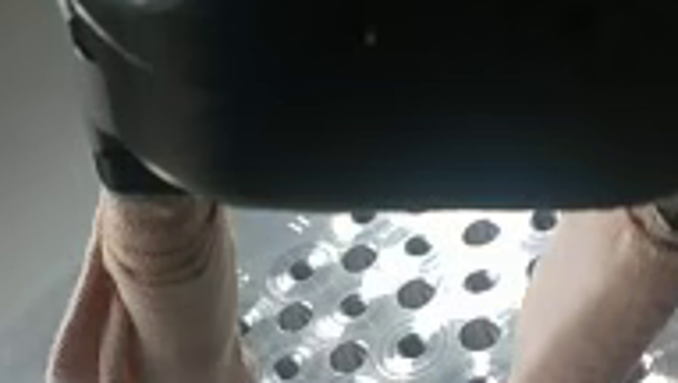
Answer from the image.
Estimate depth: pixel (424, 370). Measure in millimeters. A rough figure will do. Just the number.
211
What's the depth of pixel (360, 352) in this frame? Measure in millimeters. A rough figure will do. Just the number.
221
How much farther from the viewer is pixel (40, 51) than pixel (257, 345)? Measure in millimeters. A rough figure will do. Just the number.
1701
